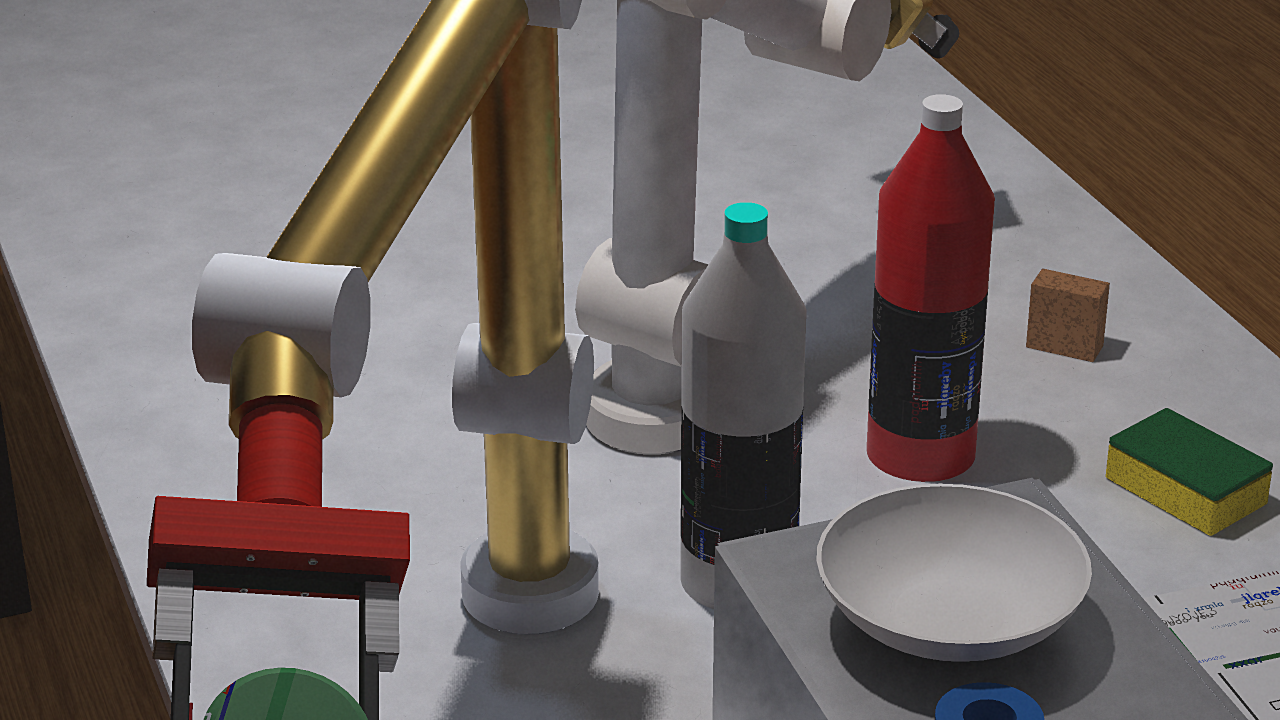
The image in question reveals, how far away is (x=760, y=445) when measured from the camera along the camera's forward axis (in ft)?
6.128

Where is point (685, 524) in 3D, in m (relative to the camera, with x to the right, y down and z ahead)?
(0.033, 0.121, 1.934)

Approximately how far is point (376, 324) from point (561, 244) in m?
0.537

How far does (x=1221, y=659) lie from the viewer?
74.51 inches

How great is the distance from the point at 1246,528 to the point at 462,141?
931 millimetres

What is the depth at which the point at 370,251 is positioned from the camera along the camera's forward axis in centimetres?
156.8

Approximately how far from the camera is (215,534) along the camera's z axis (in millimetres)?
1436

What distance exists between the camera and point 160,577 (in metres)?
1.428

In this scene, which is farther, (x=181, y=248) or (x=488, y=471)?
(x=181, y=248)

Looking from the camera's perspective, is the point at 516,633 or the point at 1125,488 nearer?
the point at 516,633

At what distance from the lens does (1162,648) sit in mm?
1647

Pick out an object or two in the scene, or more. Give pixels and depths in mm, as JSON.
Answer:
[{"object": "bowl", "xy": [953, 570], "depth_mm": 1710}]

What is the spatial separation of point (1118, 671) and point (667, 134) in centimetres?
59.3

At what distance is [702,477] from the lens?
1.893m

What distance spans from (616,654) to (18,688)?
3.894ft

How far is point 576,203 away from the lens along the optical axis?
249.6 centimetres

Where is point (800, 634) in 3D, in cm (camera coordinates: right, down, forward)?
(10.1, 17.3, 166.0)
